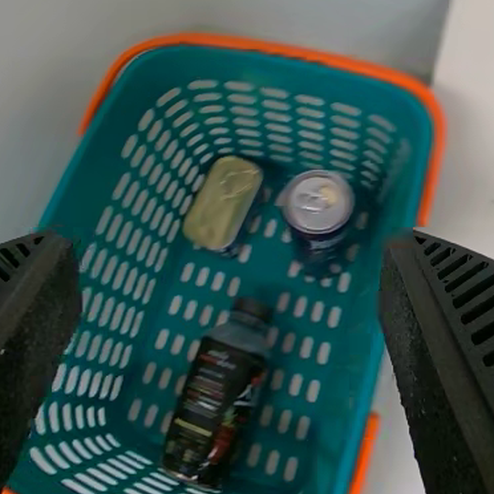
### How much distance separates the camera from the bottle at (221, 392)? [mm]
roughly 445 mm

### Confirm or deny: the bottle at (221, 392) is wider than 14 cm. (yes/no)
no

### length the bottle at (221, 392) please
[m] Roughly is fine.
roughly 0.16 m

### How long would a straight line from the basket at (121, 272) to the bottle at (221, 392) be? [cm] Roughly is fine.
roughly 14 cm

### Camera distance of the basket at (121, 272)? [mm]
roughly 478 mm

